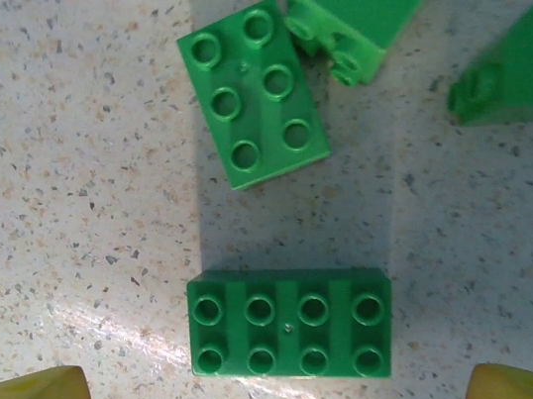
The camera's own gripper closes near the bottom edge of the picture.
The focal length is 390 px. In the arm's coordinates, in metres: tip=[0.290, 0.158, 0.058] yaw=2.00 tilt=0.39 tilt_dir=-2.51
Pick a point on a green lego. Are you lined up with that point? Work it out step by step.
Green lego: at (301, 324)
Where the gripper would land: (284, 345)
Offset right in the image ≈ 0.006 m
Offset up in the image ≈ 0.007 m
Image right, in the arm's axes = (cos(yaw), sin(yaw)) = (cos(2.00), sin(2.00)) = (-0.416, 0.909)
Image up, in the arm's axes = (-sin(yaw), cos(yaw)) = (-0.909, -0.416)
Move = offset right · image right + offset up · image up = 0.006 · (-0.416, 0.909) + 0.007 · (-0.909, -0.416) = (-0.009, 0.003) m
New position = tip + move = (0.290, 0.158) + (-0.009, 0.003) = (0.281, 0.161) m
Length of the move = √((-0.009)² + 0.003²) = 0.009 m
Lined up (within 0.02 m)? 0.009 < 0.02, so yes
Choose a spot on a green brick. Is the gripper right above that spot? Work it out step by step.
Green brick: at (528, 78)
Where the gripper would land: (284, 345)
Offset right in the image ≈ 0.062 m
Offset up in the image ≈ 0.074 m
Image right, in the arm's axes = (cos(yaw), sin(yaw)) = (cos(2.00), sin(2.00)) = (-0.416, 0.909)
Image up, in the arm's axes = (-sin(yaw), cos(yaw)) = (-0.909, -0.416)
Move = offset right · image right + offset up · image up = 0.062 · (-0.416, 0.909) + 0.074 · (-0.909, -0.416) = (-0.093, 0.026) m
New position = tip + move = (0.290, 0.158) + (-0.093, 0.026) = (0.197, 0.184) m
Length of the move = √((-0.093)² + 0.026²) = 0.097 m
Lined up (within 0.02 m)? 0.097 ≥ 0.02, so no
